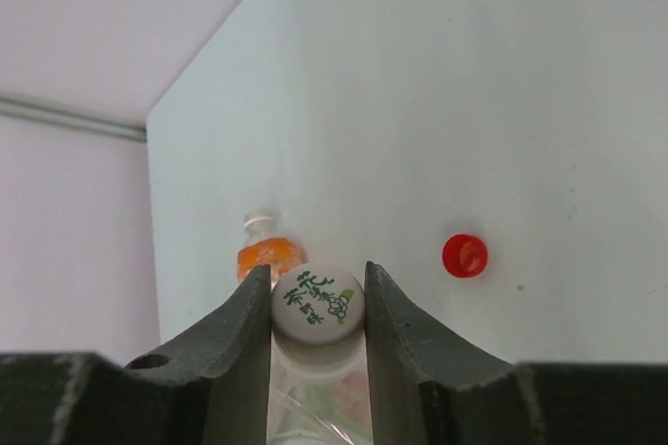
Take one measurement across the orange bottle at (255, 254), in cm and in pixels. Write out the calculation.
Real span ≈ 5.5 cm
Edges: (237, 271), (279, 235)
Span in the image = √((279 - 237)² + (271 - 235)²) = 55 px
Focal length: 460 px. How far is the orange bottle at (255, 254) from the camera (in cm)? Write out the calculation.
Depth = focal length × real span / span in the image = 460 × 5.5 / 55 = 46.0 cm
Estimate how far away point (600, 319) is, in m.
0.27
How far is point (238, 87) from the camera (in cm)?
61.5
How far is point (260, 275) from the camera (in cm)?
13.4
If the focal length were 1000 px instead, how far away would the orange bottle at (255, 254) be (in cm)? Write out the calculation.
Depth = focal length × real span / span in the image = 1000 × 5.5 / 55 = 100.0 cm
